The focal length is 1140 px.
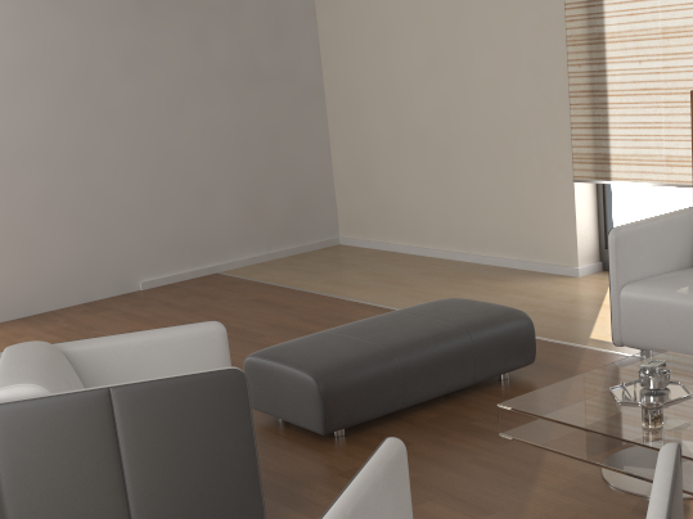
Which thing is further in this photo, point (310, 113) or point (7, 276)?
point (310, 113)

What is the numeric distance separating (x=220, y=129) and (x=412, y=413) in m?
4.34

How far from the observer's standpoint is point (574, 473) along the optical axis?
14.2 ft

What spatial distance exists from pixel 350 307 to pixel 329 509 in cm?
483

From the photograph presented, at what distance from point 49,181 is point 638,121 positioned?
13.4 ft

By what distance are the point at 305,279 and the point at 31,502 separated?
479cm

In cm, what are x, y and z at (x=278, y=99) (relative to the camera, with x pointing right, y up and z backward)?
(-55, 128, -927)

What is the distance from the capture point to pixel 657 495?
8.14ft

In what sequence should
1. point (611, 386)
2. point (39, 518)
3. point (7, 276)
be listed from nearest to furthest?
1. point (39, 518)
2. point (611, 386)
3. point (7, 276)

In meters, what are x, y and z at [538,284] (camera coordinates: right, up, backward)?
(1.25, -0.17, -7.50)

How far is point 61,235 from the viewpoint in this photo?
8282 millimetres

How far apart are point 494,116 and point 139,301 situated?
286cm

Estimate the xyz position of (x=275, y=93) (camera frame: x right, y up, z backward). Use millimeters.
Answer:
(-569, 1328, -9255)

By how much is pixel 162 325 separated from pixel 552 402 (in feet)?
12.4

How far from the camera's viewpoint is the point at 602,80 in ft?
23.4

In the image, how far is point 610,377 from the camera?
448 cm

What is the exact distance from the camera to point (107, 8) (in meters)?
8.35

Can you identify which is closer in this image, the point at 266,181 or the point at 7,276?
the point at 7,276

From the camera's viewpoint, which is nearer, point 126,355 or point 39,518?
point 39,518

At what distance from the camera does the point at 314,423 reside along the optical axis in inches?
193

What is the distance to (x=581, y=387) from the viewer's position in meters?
4.39

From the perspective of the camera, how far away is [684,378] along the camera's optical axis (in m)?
4.37

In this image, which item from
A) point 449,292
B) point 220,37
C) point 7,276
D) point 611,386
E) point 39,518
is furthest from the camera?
point 220,37
